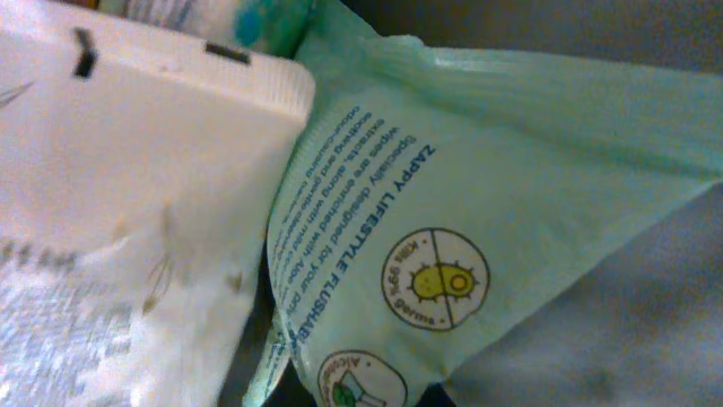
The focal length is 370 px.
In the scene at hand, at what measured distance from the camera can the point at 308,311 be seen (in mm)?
78

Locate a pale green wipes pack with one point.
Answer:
(452,226)

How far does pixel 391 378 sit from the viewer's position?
6.9 cm

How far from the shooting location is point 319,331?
0.076 metres

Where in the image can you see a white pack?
(124, 192)

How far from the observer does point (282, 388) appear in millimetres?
60

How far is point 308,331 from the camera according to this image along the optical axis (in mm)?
77
